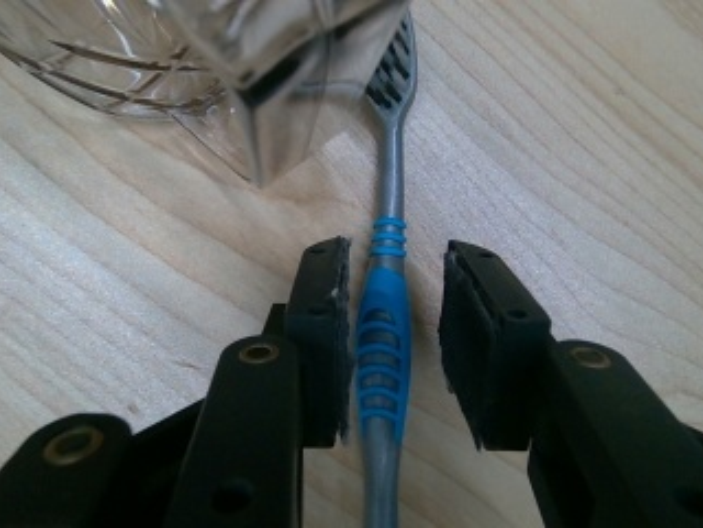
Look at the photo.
Tell me if the spot at pixel [249, 214] is beyond 8.7 centimetres from the camera. yep
Depth reading at the spot at pixel [471, 69], in cm? Number only. 12
Is the spot at pixel [304, 315] set back farther from the camera than the spot at pixel [552, 115]? nope
Do you think the spot at pixel [97, 141] or the spot at pixel [530, 333] is closer to the camera? spot at pixel [530, 333]
Distance between the spot at pixel [552, 115] and the spot at pixel [249, 214] please
Answer in cm. Number only. 8
What's the range from the camera to the spot at pixel [693, 344], in cm? Number only. 12
